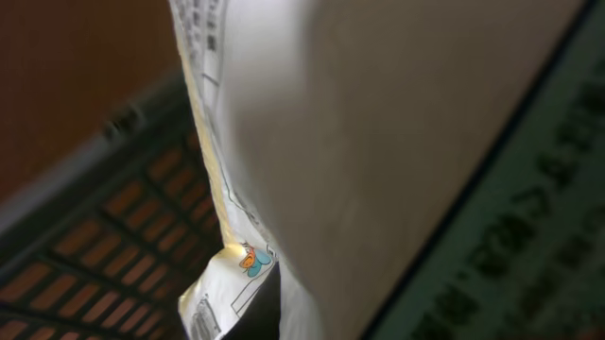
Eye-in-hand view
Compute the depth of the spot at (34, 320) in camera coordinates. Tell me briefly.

It's roughly 220 millimeters from the lens.

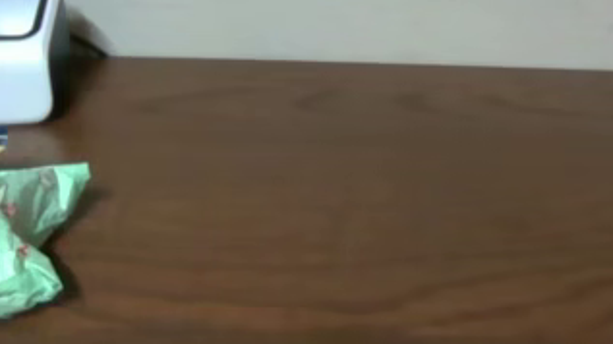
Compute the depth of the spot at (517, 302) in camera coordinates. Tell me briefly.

It's roughly 338 millimeters from the lens.

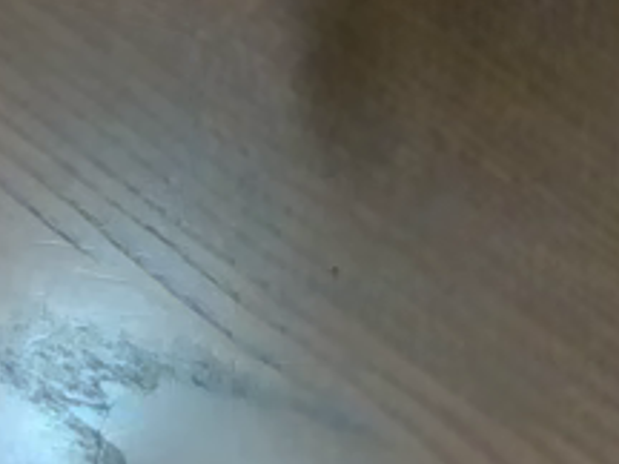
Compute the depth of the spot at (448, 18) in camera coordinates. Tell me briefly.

It's roughly 248 millimeters from the lens.

